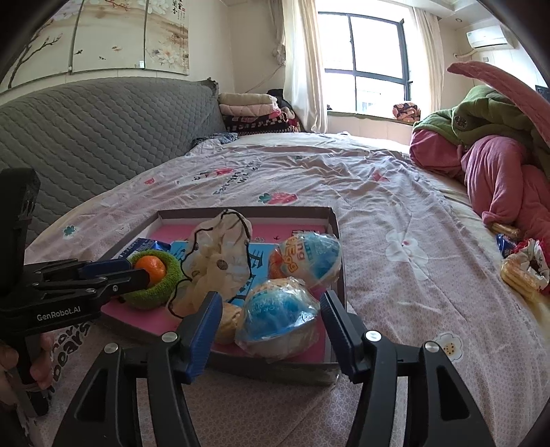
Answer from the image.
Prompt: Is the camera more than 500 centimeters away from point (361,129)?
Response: No

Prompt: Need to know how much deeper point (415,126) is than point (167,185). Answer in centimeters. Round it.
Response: 21 centimeters

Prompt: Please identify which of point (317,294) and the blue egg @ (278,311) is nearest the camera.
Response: The blue egg @ (278,311)

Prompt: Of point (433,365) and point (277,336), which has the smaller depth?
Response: Point (433,365)

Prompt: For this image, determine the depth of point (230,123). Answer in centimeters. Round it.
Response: 169 centimeters

